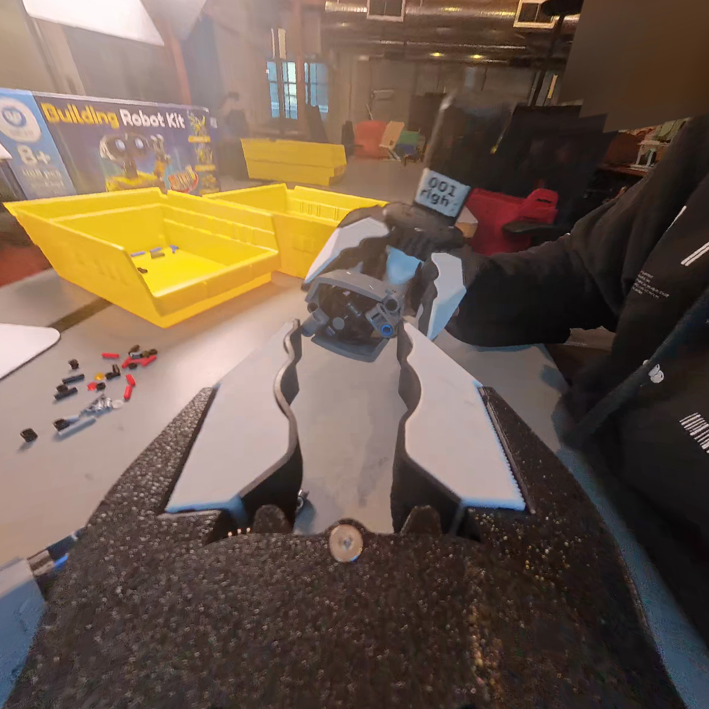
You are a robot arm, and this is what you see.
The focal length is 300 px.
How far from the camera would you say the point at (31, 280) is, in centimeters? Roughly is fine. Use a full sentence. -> The camera sees the point at (31, 280) at a depth of 45 cm.
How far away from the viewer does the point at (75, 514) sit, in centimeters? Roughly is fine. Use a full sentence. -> The z-distance from the camera to the point at (75, 514) is 19 cm.
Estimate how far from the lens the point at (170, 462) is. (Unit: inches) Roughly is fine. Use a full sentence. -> The range from the camera to the point at (170, 462) is 3 in.
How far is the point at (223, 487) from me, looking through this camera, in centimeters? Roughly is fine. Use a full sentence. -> Along the camera's viewing axis, the point at (223, 487) is 6 cm out.
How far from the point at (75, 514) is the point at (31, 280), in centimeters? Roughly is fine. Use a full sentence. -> A string stretched from the point at (31, 280) to the point at (75, 514) would measure 45 cm.
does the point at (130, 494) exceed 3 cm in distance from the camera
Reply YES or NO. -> YES
